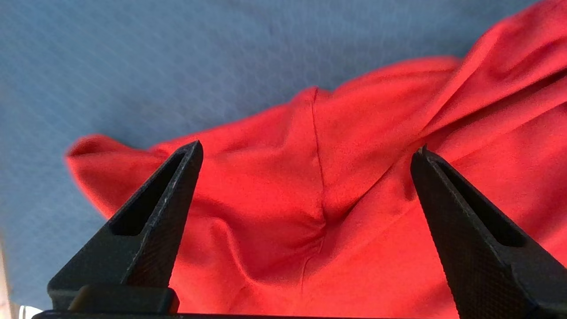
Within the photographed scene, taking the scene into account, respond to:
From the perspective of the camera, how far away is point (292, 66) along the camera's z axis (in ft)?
0.55

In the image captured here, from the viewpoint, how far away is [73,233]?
193 mm

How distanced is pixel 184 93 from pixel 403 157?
5.19 inches

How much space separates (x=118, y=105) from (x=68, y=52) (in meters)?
0.04

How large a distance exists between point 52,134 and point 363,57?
196mm

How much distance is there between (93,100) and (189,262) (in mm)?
114

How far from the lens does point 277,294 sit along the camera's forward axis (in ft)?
0.58

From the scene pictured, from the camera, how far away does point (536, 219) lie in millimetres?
168

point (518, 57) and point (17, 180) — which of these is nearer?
point (518, 57)

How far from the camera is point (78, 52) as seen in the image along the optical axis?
0.17 meters

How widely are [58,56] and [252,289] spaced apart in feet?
0.60

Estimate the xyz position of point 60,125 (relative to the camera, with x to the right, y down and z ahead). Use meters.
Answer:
(-0.140, -0.024, 0.180)

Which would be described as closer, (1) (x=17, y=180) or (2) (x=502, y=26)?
(2) (x=502, y=26)

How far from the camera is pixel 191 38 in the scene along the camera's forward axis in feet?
0.55

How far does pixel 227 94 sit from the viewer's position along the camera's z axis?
0.17 m

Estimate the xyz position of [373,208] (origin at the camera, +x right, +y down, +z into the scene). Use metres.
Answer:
(0.050, 0.026, 0.165)

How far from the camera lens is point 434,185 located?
10.5cm

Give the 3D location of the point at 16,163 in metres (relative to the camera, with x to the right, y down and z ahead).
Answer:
(-0.179, 0.000, 0.192)

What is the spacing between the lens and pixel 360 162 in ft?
0.54
